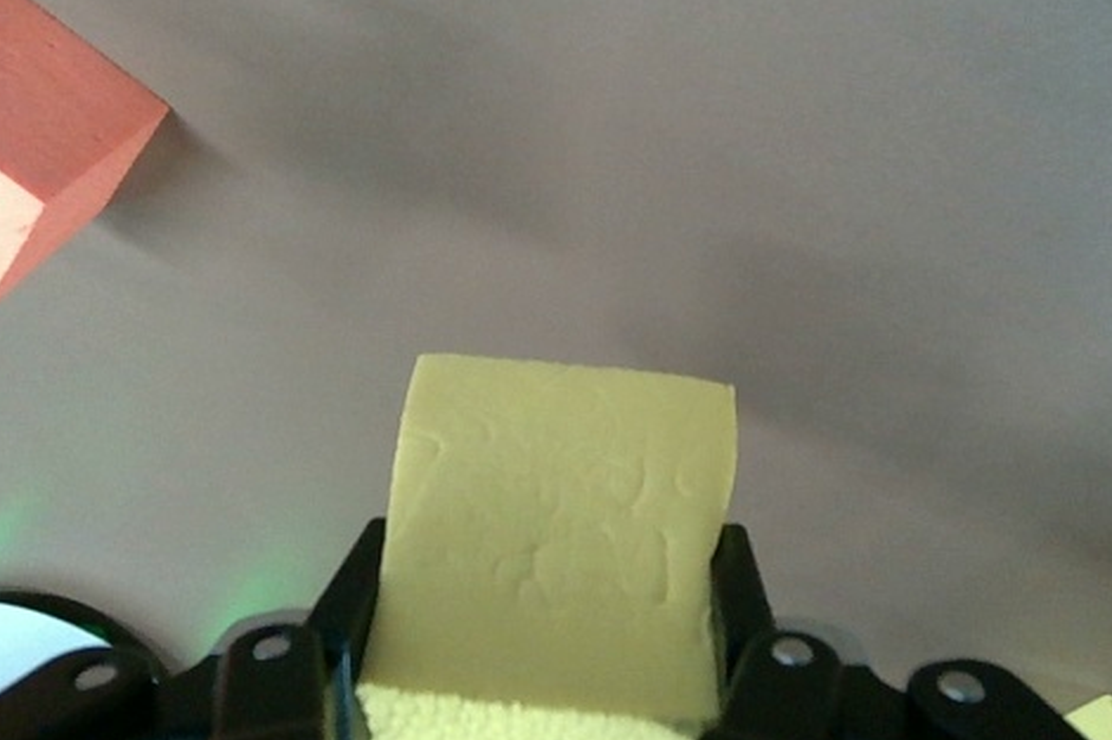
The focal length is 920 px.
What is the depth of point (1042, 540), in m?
0.33
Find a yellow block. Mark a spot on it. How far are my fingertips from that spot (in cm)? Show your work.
Where the fingertips would meet: at (555, 597), depth ≈ 16.4 cm
Yellow block: at (540, 667), depth ≈ 12.3 cm
Ahead = object depth − fingertip depth = 12.3 − 16.4 = -4.1 cm
Right of the fingertips ≈ 0.1 cm
Down from the fingertips ≈ -0.6 cm
Straight-line distance = √(ahead² + right² + down²) = √((-4.1)² + 0.1² + (-0.6)²) = 4.1 cm
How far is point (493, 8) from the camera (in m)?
0.25
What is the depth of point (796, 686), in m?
0.11
